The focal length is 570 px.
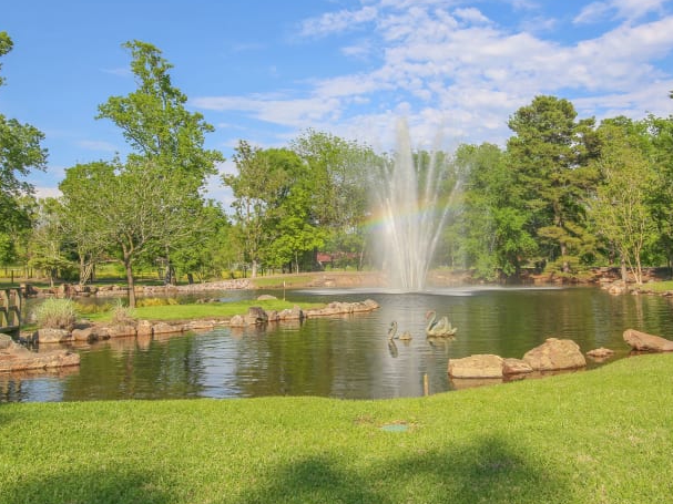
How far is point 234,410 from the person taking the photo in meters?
11.3

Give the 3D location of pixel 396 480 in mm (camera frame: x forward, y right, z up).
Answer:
(6952, 734, -2782)

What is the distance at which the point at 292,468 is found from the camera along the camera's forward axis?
24.6ft

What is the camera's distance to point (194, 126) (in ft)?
205

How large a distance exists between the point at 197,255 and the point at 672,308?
5093 cm

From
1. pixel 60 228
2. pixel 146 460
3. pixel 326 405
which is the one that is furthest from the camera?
pixel 60 228

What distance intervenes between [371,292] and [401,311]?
55.3ft

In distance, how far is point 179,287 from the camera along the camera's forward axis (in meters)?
67.5

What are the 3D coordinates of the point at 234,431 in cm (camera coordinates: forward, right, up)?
(942, -167, -295)

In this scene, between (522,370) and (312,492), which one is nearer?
(312,492)

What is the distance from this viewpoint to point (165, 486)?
688 centimetres

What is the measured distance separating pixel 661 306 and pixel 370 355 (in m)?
24.7

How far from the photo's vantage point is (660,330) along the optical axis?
2573 cm

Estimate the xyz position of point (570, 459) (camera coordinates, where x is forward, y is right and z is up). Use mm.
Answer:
(7432, 3077, -2722)

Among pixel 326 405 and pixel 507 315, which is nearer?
pixel 326 405

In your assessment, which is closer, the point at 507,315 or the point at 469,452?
the point at 469,452

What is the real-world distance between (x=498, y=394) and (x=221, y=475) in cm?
689

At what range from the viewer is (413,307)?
39.7 metres

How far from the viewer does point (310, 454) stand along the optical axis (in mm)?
8037

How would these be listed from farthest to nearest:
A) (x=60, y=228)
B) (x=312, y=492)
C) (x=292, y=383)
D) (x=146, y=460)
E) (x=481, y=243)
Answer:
(x=481, y=243) → (x=60, y=228) → (x=292, y=383) → (x=146, y=460) → (x=312, y=492)

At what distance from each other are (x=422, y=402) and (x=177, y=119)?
183 feet

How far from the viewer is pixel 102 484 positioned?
274 inches

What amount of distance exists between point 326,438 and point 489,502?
10.8 feet
